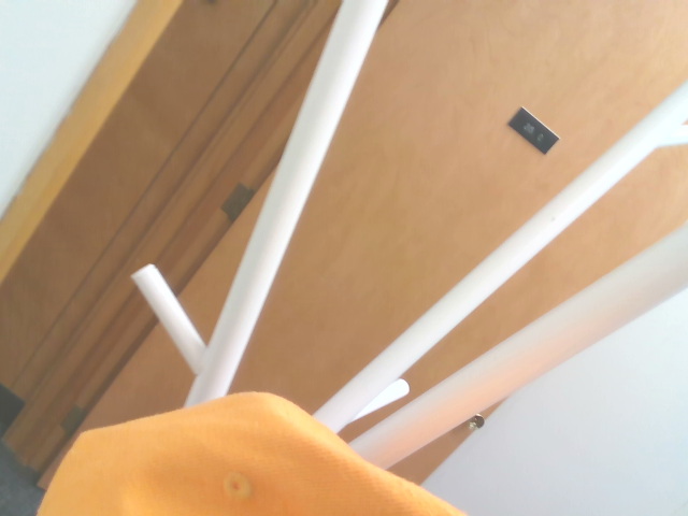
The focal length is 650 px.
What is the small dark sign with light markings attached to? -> The wooden door
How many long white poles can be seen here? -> There are three long white poles.
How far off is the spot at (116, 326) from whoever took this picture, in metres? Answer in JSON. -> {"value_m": 1.69}
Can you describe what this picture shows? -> A tilted view of an orange cap and a white rack with angled poles and short pegs, in front of a wooden door and pale walls.
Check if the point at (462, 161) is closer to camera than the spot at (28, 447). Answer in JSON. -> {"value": true}
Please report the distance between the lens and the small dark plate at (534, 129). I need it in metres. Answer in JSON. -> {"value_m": 1.51}
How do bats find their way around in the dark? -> Many bats make high-pitched calls and listen for the echoes.
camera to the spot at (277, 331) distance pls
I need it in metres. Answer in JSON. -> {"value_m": 1.68}
